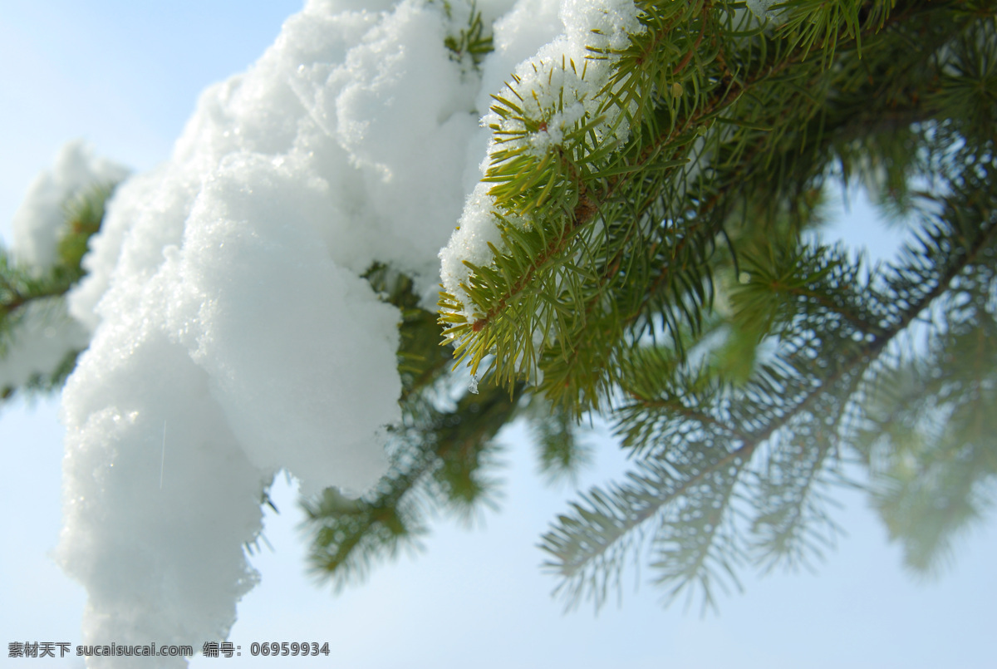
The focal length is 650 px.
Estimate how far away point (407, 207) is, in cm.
17.1
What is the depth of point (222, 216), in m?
0.16
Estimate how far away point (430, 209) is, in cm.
17.0
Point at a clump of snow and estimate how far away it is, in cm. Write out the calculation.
Location: (53, 203)
Endpoints: (16, 261), (93, 150)
Span in the image = √((93 - 16)² + (261 - 150)²) = 135 px
Actual span ≈ 7.0 cm
Depth = focal length · actual span / span in the image = 650 · 7.0 / 135 = 33.7 cm
